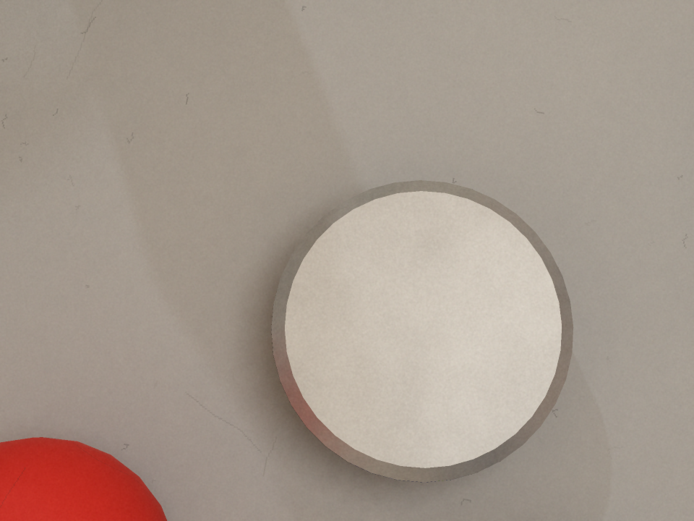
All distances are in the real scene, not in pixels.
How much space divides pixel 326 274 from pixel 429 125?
0.071 meters

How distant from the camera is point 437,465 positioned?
303mm

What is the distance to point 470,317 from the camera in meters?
0.309

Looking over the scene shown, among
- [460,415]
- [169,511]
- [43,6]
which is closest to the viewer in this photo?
[460,415]

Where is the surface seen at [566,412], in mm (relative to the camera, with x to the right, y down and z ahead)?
(67, 47, 340)

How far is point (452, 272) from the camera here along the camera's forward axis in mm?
311

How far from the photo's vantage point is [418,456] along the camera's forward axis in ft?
0.995

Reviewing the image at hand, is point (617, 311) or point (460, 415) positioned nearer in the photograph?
point (460, 415)

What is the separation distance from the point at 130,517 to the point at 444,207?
0.119 m

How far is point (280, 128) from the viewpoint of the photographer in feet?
1.157

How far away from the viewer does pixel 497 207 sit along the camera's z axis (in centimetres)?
31.5

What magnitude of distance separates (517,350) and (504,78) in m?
0.096

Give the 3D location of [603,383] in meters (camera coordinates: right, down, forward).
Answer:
(0.079, 0.038, 0.341)

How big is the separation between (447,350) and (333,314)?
3.3cm

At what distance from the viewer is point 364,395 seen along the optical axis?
306 millimetres

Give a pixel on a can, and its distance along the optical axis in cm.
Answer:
(422, 331), 30.8 cm

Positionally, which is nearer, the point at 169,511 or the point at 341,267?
the point at 341,267

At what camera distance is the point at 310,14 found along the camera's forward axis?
358mm
